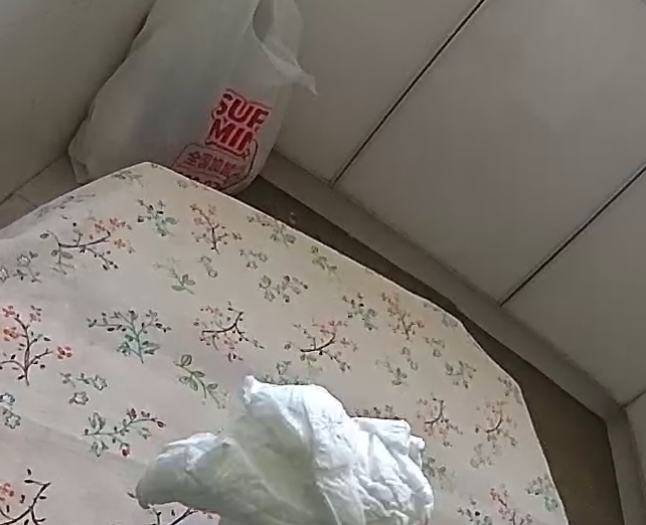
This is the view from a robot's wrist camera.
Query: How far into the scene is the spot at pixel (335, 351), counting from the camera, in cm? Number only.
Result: 50.6
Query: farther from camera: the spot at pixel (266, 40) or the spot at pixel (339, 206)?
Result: spot at pixel (339, 206)
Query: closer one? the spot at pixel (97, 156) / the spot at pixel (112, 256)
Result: spot at pixel (112, 256)
